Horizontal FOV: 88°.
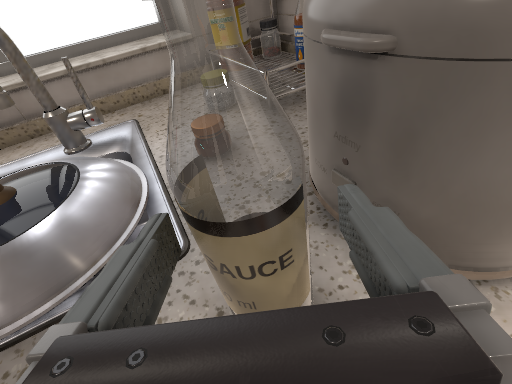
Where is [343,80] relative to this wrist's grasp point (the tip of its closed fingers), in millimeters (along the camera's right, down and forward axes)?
(61, -93, 30)

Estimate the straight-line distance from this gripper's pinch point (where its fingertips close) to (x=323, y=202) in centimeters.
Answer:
15.3

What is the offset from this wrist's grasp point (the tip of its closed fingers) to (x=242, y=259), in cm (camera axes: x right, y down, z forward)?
(-0.6, 1.5, -2.8)

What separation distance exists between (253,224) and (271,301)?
66mm

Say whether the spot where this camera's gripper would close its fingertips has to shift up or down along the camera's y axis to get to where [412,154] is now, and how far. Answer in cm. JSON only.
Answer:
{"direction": "up", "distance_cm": 4.0}

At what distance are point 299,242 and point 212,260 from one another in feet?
0.150

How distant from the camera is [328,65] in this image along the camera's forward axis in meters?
0.190

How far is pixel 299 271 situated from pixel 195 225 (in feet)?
0.220

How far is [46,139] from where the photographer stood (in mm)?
609

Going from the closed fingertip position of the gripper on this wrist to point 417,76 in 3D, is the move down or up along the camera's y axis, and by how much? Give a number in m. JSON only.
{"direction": "up", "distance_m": 0.077}

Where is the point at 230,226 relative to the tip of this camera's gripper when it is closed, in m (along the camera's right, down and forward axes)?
(-0.010, -0.002, -0.043)

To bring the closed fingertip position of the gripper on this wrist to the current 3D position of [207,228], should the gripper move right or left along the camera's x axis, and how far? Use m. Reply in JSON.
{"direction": "left", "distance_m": 0.020}

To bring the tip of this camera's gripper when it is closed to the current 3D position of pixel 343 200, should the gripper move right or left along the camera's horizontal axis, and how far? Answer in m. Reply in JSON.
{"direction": "right", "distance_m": 0.045}

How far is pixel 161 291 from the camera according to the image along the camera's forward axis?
125 millimetres

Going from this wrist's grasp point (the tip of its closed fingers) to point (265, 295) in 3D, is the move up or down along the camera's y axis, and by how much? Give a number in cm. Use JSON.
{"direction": "down", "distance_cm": 4.1}

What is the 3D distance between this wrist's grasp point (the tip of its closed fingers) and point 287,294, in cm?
4.7

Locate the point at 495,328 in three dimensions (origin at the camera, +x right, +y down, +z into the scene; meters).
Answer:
(0.055, 0.031, 0.061)

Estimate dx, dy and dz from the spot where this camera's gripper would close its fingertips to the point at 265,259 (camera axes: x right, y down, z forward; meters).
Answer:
(0.005, 0.016, -0.026)

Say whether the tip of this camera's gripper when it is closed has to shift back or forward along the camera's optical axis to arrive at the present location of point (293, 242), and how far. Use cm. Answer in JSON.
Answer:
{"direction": "back", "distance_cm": 2.3}

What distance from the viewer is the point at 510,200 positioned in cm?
15.4
